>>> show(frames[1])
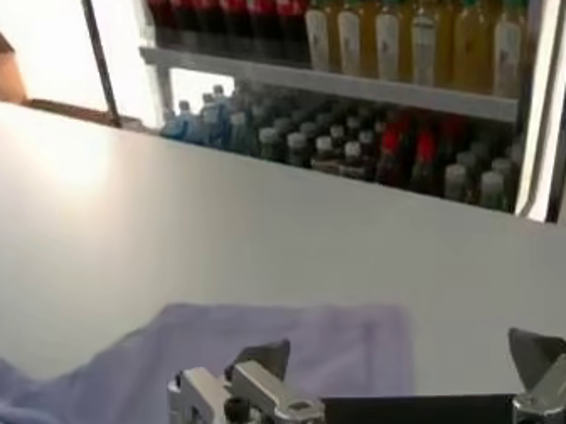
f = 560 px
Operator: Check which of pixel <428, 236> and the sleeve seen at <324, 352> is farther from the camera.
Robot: Pixel <428, 236>
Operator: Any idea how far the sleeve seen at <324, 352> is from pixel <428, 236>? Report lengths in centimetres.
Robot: 13.9 cm
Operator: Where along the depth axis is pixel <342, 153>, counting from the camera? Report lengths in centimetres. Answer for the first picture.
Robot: 114.8 cm
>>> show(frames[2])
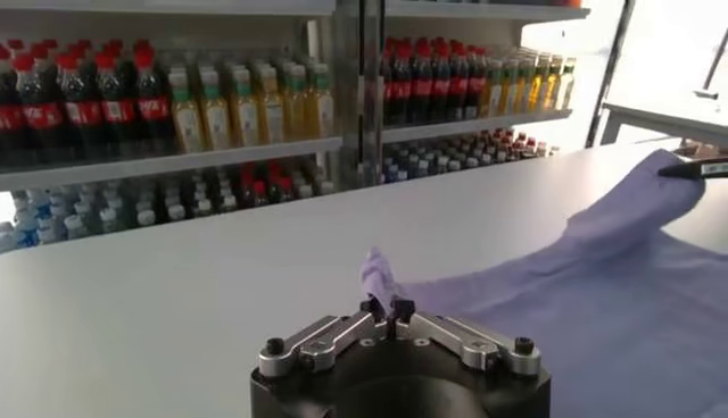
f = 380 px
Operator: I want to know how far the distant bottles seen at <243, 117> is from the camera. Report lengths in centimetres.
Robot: 97.5 cm
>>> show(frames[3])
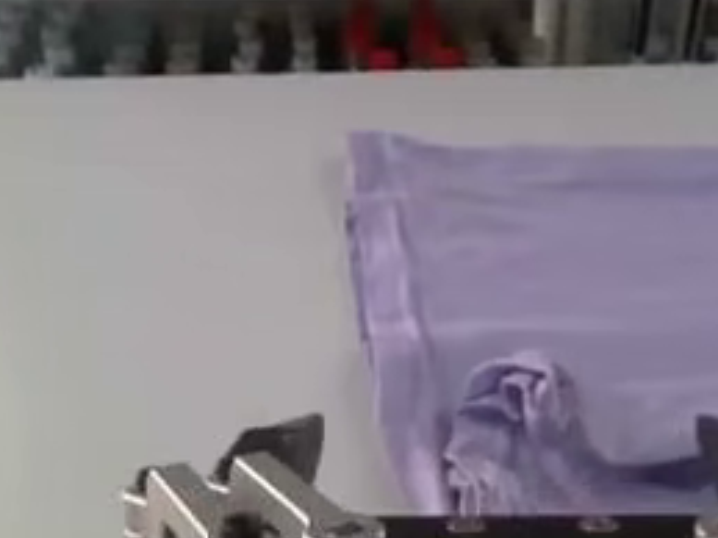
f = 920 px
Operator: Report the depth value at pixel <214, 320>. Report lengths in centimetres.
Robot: 32.7 cm
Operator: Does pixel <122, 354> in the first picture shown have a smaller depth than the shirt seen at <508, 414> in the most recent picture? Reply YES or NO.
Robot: NO
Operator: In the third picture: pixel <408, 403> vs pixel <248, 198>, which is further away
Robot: Pixel <248, 198>
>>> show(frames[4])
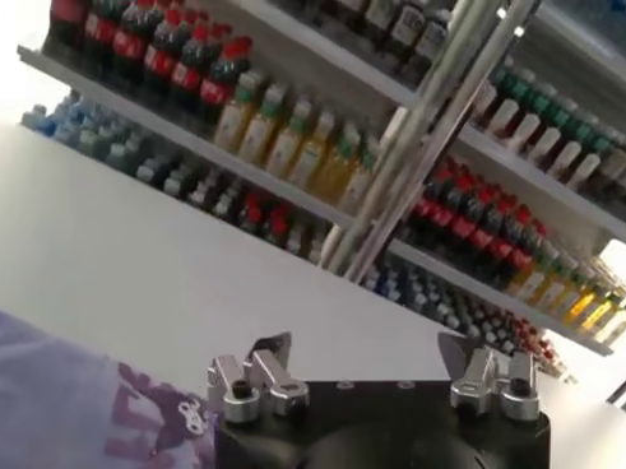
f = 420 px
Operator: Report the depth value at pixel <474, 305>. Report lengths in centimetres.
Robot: 145.9 cm
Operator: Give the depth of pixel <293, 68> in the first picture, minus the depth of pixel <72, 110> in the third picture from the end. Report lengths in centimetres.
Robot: 28.4 cm
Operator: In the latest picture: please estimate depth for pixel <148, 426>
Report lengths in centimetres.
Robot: 29.8 cm
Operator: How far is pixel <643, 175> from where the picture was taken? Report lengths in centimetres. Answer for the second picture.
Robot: 41.2 cm
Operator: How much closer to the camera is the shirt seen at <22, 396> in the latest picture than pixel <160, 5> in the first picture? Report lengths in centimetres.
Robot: 100.4 cm
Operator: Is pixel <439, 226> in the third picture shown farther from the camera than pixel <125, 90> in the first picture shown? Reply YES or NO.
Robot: NO
